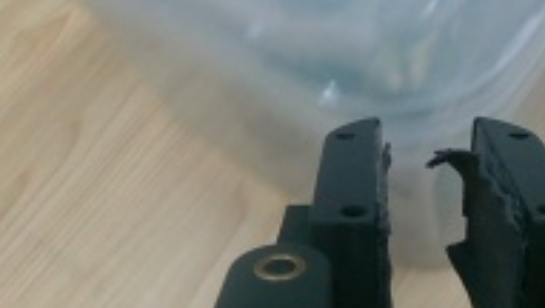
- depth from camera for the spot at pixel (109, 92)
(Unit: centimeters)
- Along the camera's viewing axis, the spot at pixel (109, 92) is 33.1 centimetres out.
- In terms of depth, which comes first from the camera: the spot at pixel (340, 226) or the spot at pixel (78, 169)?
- When the spot at pixel (340, 226) and the spot at pixel (78, 169) are compared by distance to the camera, the closer is the spot at pixel (340, 226).
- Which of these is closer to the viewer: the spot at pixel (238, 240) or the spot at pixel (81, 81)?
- Between the spot at pixel (81, 81) and the spot at pixel (238, 240), the nearer to the camera turns out to be the spot at pixel (238, 240).
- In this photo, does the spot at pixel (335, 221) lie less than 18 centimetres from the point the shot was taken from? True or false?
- True.
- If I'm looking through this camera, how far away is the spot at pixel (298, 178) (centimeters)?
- The distance between the camera and the spot at pixel (298, 178) comes out to 25.8 centimetres.
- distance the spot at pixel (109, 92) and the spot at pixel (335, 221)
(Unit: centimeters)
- A string stretched from the spot at pixel (109, 92) to the spot at pixel (335, 221) would measure 26.7 centimetres.
